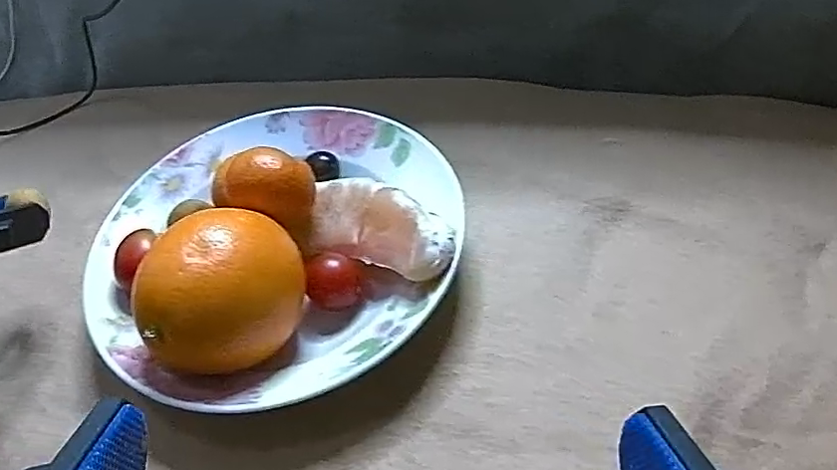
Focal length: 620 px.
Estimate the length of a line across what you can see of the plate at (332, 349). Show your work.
Actual size ≈ 17.6 cm
Opposite edges: (88, 329), (460, 187)
Size in pixels = √((460 - 88)² + (329 - 187)²) = 398 px
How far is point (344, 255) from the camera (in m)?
0.262
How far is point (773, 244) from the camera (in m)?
0.247
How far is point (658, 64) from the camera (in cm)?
32.8
